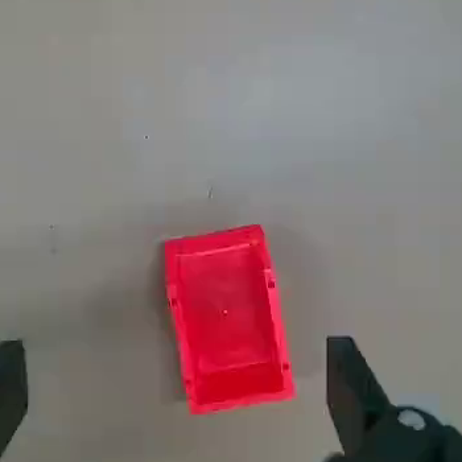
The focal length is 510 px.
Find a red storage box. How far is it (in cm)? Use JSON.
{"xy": [221, 276], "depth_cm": 59.3}
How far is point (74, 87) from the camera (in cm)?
59.9
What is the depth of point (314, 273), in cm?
60.6
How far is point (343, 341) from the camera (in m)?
0.132
